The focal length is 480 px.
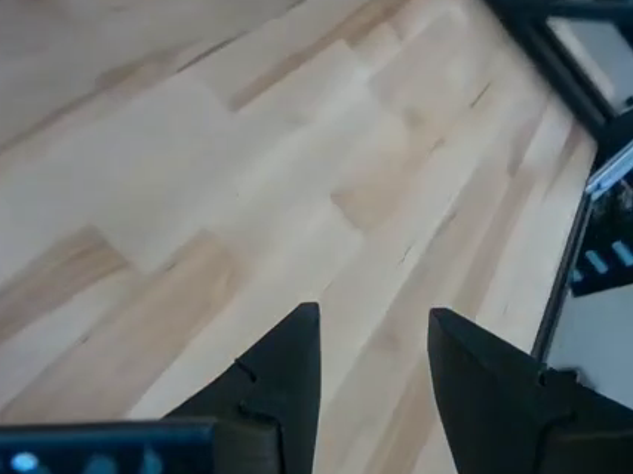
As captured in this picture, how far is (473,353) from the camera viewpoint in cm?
8.0

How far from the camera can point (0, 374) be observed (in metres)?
0.241

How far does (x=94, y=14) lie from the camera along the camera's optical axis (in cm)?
34.2

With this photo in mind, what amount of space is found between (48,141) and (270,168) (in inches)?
5.96

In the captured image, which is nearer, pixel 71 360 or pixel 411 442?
pixel 71 360

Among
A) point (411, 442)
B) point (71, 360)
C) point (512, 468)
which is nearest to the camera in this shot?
point (512, 468)

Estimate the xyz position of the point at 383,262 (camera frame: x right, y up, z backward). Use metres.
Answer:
(0.057, -0.022, -0.409)

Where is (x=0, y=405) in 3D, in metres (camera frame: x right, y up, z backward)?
(-0.153, -0.082, -0.236)

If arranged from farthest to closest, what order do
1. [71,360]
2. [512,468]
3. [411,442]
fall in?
[411,442] → [71,360] → [512,468]

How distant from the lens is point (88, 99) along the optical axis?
0.317 m

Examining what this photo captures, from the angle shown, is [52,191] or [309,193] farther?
[309,193]

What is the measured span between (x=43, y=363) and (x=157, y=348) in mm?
58

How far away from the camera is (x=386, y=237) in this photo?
0.423 meters

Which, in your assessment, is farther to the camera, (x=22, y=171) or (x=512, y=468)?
(x=22, y=171)

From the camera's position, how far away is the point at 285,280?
13.78 inches

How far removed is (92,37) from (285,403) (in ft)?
1.138

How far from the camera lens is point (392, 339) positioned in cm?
38.5

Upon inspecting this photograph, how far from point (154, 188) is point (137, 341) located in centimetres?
10.0

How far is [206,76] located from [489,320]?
33.9 cm

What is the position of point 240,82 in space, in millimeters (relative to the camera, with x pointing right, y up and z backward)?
(-61, 125, -393)

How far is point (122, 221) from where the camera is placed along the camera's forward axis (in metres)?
0.301

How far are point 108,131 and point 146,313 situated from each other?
122mm

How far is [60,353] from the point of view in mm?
258
